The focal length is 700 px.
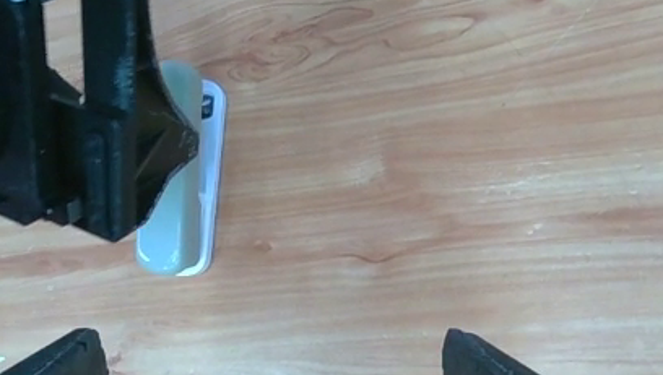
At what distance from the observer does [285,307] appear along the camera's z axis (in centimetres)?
35.6

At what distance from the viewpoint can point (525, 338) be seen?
328 millimetres

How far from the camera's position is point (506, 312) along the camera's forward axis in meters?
0.33

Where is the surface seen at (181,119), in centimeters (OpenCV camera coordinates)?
(-6.5, -2.9, 29.9)

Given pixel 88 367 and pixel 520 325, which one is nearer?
pixel 88 367

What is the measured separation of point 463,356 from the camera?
13.1cm

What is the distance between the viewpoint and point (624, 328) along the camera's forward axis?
1.049 ft

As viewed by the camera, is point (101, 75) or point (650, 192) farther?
point (650, 192)

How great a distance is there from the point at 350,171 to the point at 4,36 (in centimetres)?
18.8

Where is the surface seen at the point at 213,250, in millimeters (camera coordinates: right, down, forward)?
(-64, 34, 370)

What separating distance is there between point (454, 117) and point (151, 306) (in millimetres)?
187

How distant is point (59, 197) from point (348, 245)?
154 millimetres

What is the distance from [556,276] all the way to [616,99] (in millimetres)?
86

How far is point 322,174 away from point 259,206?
0.124 feet

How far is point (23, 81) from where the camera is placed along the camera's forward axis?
22.0 centimetres

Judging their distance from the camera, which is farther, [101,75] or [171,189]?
[171,189]

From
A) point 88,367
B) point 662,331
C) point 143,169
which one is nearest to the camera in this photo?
point 88,367

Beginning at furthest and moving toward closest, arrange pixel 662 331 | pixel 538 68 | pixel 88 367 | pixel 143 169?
1. pixel 538 68
2. pixel 662 331
3. pixel 143 169
4. pixel 88 367

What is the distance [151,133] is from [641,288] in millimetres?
225

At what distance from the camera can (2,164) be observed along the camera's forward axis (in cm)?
24.0

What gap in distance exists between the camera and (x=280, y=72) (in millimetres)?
381

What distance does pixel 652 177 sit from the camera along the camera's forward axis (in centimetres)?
33.0

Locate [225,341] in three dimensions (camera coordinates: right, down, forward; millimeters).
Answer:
(-57, 82, 360)
